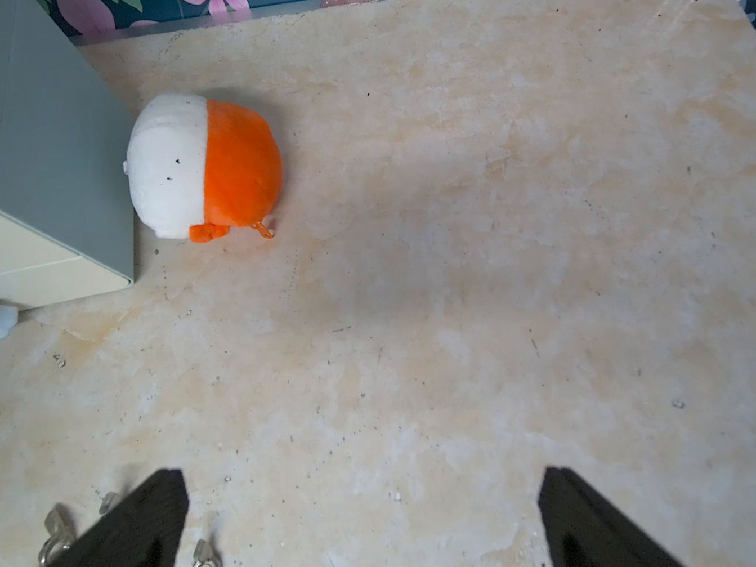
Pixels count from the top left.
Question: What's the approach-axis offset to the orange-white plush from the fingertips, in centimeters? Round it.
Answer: 17 cm

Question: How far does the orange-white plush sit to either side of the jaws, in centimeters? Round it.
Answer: 9 cm left

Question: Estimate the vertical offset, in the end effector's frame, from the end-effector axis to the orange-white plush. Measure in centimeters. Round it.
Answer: 4 cm up

